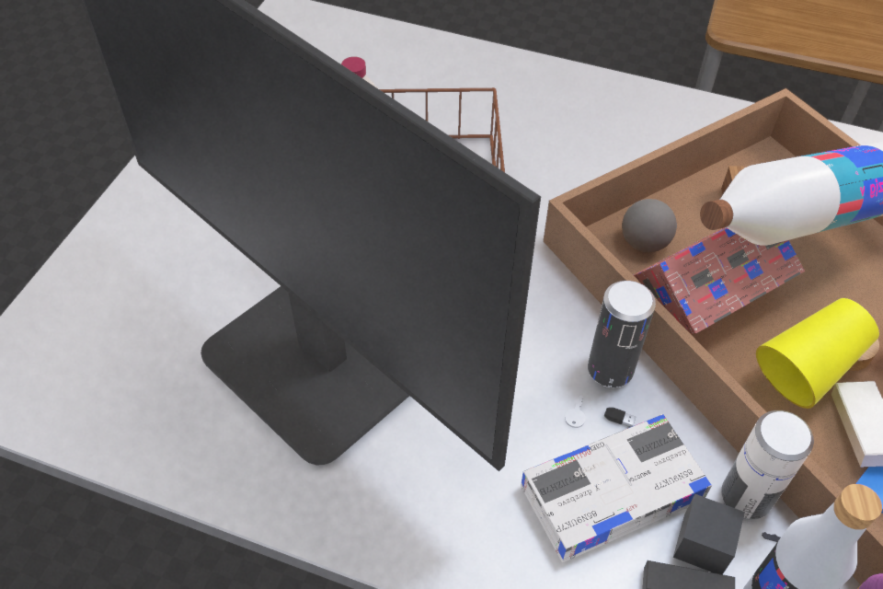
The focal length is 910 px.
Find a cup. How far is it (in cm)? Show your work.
Pixel: (817, 352)
Edges: (774, 387), (858, 303)
Span in the image = sqrt((858 - 774)**2 + (387 - 303)**2) = 119 px
Actual span ~ 12.8 cm
Depth = focal length * actual span / span in the image = 910 * 12.8 / 119 = 97.9 cm
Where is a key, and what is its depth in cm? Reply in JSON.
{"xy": [576, 415], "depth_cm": 99.6}
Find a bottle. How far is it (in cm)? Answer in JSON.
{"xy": [820, 545], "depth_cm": 72.8}
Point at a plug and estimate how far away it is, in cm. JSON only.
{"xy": [619, 416], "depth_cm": 99.0}
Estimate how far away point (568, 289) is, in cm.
110.9
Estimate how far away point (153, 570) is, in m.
1.626
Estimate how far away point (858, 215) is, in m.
1.024
